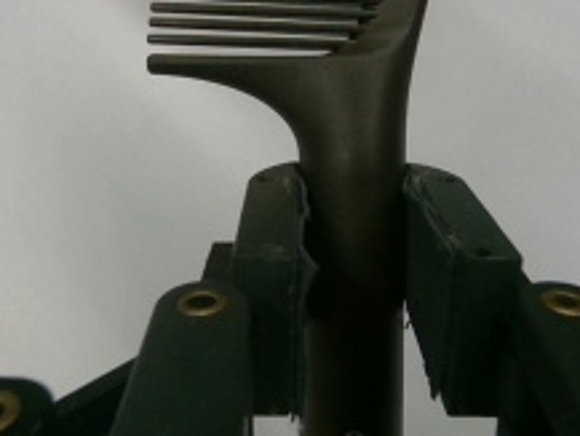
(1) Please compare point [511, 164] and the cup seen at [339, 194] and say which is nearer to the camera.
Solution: No cup visible
